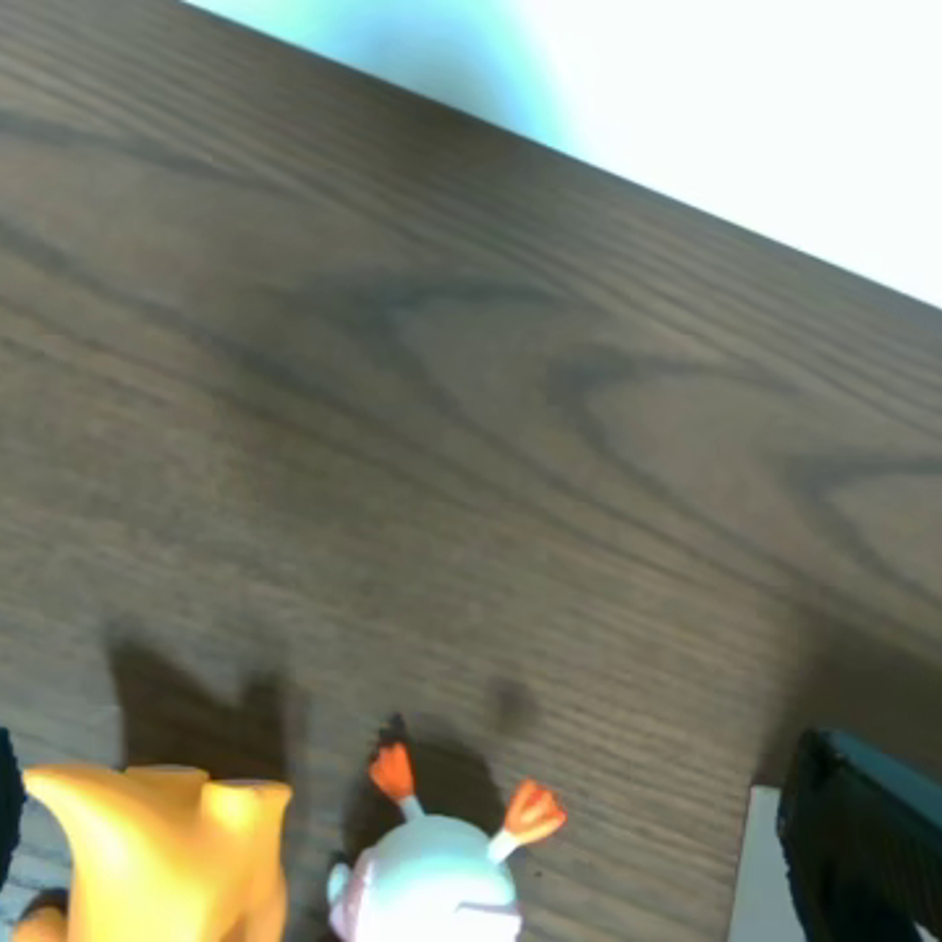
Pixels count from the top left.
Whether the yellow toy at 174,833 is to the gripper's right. no
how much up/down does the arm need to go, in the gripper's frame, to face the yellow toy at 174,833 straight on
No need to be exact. down by 114 millimeters
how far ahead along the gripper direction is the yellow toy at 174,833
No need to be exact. around 89 millimeters
